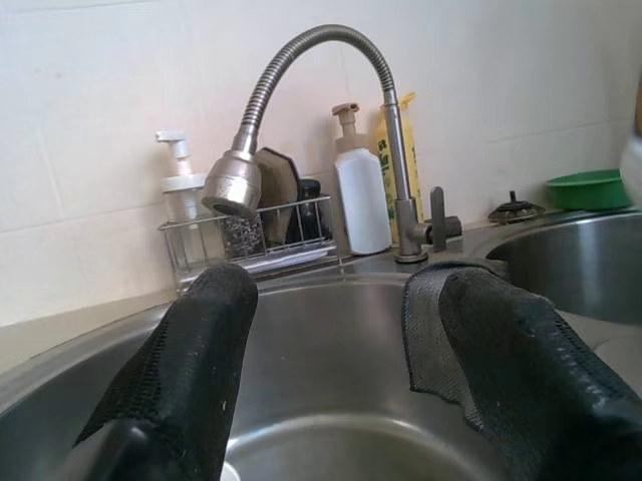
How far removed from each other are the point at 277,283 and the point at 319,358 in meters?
0.097

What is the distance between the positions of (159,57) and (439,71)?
37.8cm

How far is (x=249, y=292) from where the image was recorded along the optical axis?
0.327ft

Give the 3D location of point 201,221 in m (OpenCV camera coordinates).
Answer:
(-0.142, -0.021, 0.476)

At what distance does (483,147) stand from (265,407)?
0.480 m

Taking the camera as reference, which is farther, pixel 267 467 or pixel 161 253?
pixel 161 253

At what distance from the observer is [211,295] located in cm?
8.2

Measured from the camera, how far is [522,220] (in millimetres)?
574

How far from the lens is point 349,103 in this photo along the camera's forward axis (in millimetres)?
503

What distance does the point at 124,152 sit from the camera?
0.498 m

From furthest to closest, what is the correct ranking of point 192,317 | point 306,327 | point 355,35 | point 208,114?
point 208,114
point 306,327
point 355,35
point 192,317

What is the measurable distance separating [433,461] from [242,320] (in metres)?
0.375

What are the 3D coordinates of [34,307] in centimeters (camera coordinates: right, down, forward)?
(-34.8, 8.0, 49.0)

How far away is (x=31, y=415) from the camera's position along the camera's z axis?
29.6cm

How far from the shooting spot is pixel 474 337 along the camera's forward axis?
0.085 m

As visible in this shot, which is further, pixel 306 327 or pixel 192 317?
pixel 306 327

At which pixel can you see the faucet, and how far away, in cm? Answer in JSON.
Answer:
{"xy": [265, 88], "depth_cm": 32.9}

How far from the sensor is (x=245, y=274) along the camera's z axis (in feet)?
0.340
